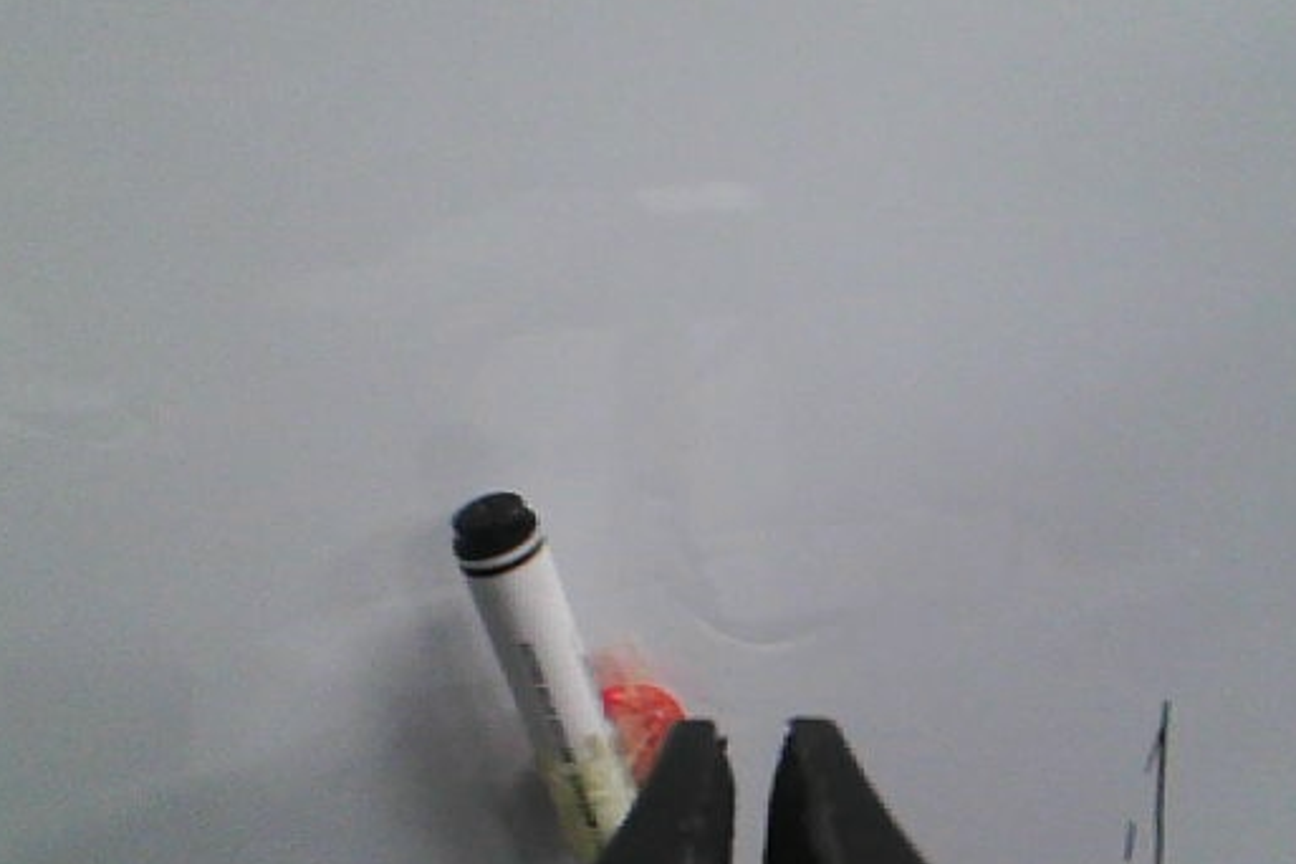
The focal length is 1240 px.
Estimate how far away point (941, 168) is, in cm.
23.8
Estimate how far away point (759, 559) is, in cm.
25.7
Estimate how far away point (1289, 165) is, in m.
0.276
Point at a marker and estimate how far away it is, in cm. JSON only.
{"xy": [498, 544], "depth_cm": 21.5}
